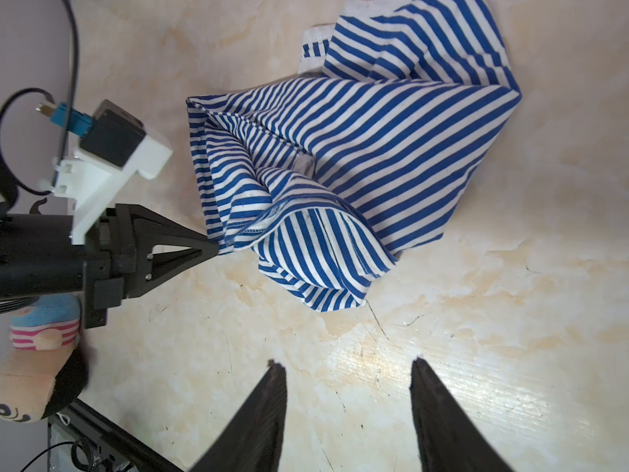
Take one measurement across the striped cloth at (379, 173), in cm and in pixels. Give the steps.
Physical size ~ 20.1 cm
Endpoints: (303, 46), (421, 244)
Apparent size = sqrt((421 - 303)**2 + (244 - 46)**2) = 230 px
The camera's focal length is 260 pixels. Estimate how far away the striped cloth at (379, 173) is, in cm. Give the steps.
Distance = focal length * physical size / apparent size = 260 * 20.1 / 230 = 22.7 cm
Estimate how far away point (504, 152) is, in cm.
18.1
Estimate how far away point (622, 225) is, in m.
0.15
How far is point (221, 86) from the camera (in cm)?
30.2
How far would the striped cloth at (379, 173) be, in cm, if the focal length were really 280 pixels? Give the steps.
Distance = focal length * physical size / apparent size = 280 * 20.1 / 230 = 24.5 cm
